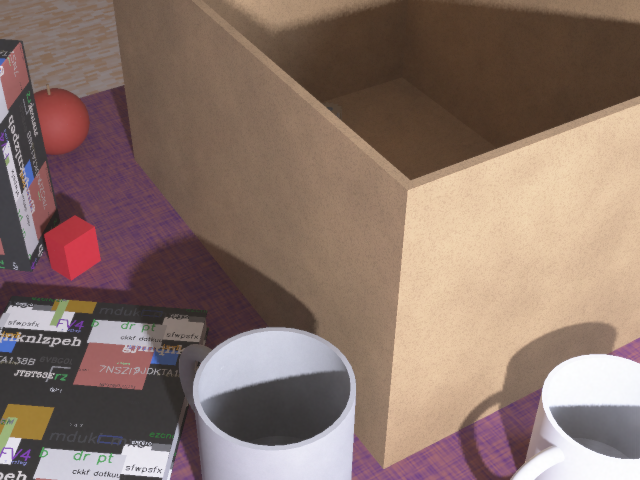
I want to know how far the mug at (271, 406) is from the block at (72, 247). A rough figure will do. Answer in a sentence. -> The distance of the mug at (271, 406) from the block at (72, 247) is about 0.22 meters.
closer to camera: the spot at (378, 87) or the mug at (271, 406)? Answer in a sentence. -> Comparing how far the spot at (378, 87) and the mug at (271, 406) are from the camera, the nearer is the mug at (271, 406).
What's the camera depth reading for the block at (72, 247)? A rough figure will do. Answer in a sentence. -> The block at (72, 247) is at a depth of 0.72 meters.
Where along the depth axis is the spot at (124, 371), counting from the camera? A rough figure will do. Answer in a sentence. -> Along the camera's viewing axis, the spot at (124, 371) is 0.64 meters out.
Compared with the spot at (357, 316), is the spot at (170, 360) closer to the camera? Return a boolean. -> false
